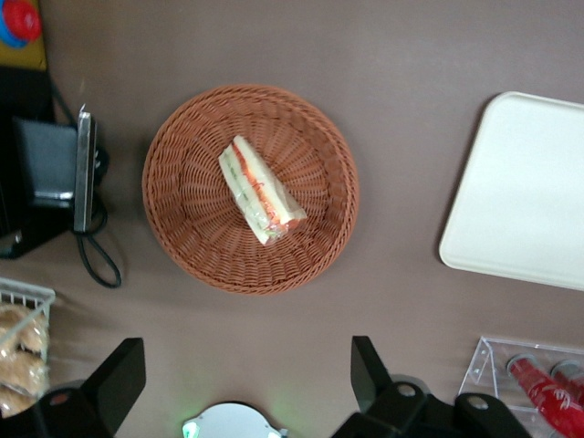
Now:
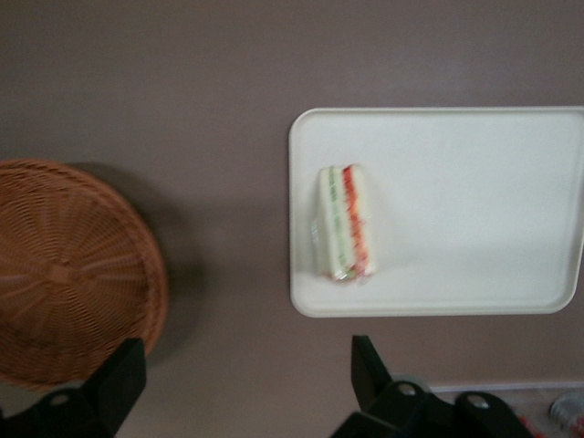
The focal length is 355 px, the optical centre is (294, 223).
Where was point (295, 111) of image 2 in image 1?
[494, 90]
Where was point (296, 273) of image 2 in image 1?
[446, 228]
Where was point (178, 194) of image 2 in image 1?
[370, 142]
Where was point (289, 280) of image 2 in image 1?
[438, 233]
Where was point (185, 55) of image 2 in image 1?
[417, 17]
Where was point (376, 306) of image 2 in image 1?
[500, 268]
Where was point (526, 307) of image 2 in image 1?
out of view
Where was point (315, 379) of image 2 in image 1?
[429, 318]
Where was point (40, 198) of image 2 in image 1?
[255, 120]
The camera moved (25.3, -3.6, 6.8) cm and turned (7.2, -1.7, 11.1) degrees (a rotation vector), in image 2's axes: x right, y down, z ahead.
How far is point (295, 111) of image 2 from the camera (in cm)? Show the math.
Match in image 1: (494, 90)
Lens distortion: small
Corrected for the turn = (494, 90) rotated by (-7.2, 1.7, -11.1) degrees = (474, 102)
Shift in x = 474 - 295 = 179 px
Pixels from centre = 474 - 294 = 180 px
Depth = (focal length * move right - pixels from centre * move ahead) / shift = (355 * 25.3 - 180 * 6.8) / 179 = (8981.5 - 1224) / 179 = 7757.5 / 179 = 43.3 cm
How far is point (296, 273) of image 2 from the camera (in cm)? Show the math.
Match in image 1: (446, 228)
Lens distortion: small
Corrected for the turn = (446, 228) rotated by (-7.2, 1.7, -11.1) degrees = (462, 242)
Shift in x = 462 - 296 = 166 px
Pixels from centre = 462 - 294 = 168 px
Depth = (focal length * move right - pixels from centre * move ahead) / shift = (355 * 25.3 - 168 * 6.8) / 166 = (8981.5 - 1142.4) / 166 = 7839.1 / 166 = 47.2 cm
